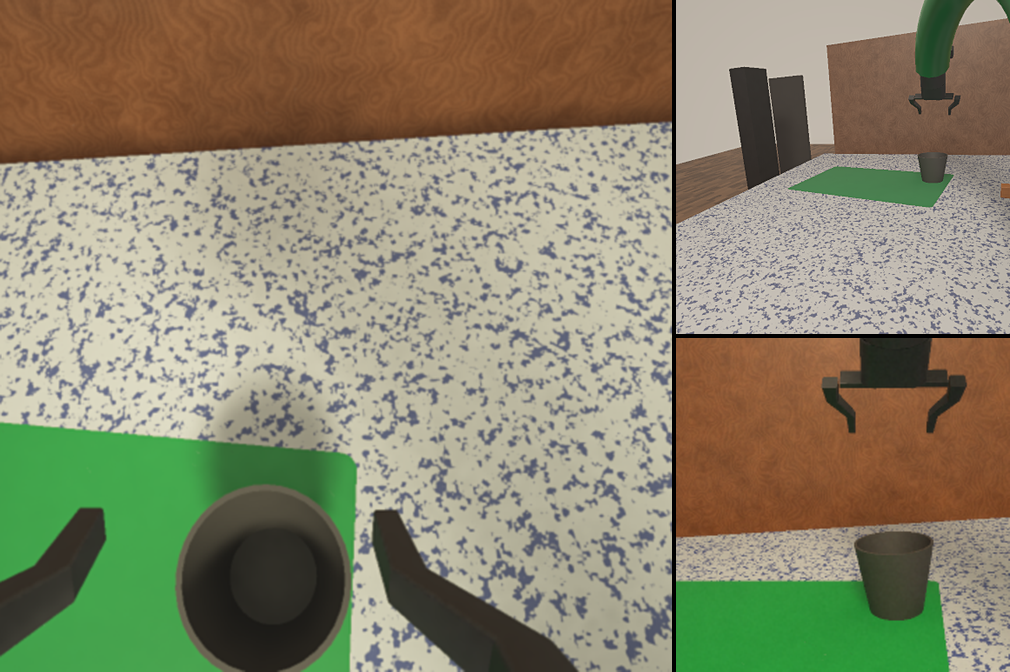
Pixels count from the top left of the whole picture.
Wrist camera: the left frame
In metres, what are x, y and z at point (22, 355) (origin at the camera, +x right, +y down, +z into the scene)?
(-0.241, 0.014, 0.353)

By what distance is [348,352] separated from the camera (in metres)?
0.369

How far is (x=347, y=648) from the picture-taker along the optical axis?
0.287 m

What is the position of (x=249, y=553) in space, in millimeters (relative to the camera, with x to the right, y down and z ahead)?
(-55, 135, 302)

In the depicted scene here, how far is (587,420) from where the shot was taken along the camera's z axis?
1.168 feet

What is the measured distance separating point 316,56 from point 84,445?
0.465m

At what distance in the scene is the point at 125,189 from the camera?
426 millimetres

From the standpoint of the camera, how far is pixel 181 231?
0.409m

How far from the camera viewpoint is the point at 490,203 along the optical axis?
43.5 cm

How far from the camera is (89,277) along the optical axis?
385mm

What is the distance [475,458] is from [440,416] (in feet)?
0.114

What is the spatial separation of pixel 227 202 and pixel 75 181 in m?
0.144

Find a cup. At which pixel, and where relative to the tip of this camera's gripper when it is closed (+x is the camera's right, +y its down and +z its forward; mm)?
[263,582], offset (-18, 97, 163)

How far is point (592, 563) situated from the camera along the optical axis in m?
0.317
